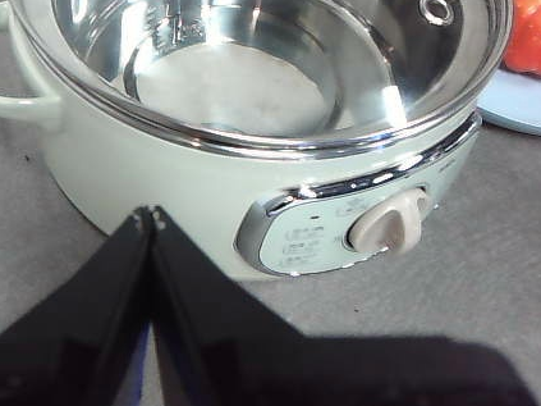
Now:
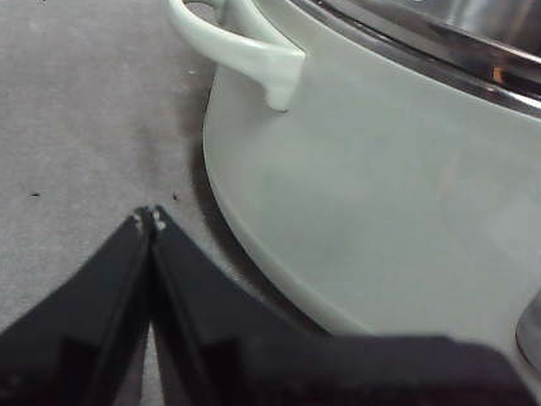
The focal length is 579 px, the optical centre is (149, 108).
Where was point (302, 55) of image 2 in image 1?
[56, 100]
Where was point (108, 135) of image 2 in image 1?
out of view
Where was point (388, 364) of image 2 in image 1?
on the gripper
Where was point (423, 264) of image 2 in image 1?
hidden
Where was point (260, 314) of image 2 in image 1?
on the gripper
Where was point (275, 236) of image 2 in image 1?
[87, 203]
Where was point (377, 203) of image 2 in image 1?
[133, 191]
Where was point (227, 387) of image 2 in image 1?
on the gripper
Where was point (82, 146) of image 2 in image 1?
out of view
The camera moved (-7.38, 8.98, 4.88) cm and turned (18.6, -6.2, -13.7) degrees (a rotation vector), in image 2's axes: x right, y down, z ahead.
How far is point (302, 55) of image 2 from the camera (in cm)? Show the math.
In image 1: (56, 100)
Lens distortion: small
Corrected for the turn = (56, 100) rotated by (-18.6, 6.2, 13.7) degrees = (98, 276)
Disparity in y = 276 - 55 = 221 px
Pixels from centre = 276 - 108 = 168 px
Depth = (focal length · move down - pixels from centre · move ahead) / disparity = (579 · 8.98 - 168 · 4.88) / 221 = (5199.42 - 819.84) / 221 = 4379.58 / 221 = 19.8 cm
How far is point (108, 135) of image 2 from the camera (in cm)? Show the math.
In image 1: out of view, so can't triangulate
Depth by eye ≈ 34.7 cm
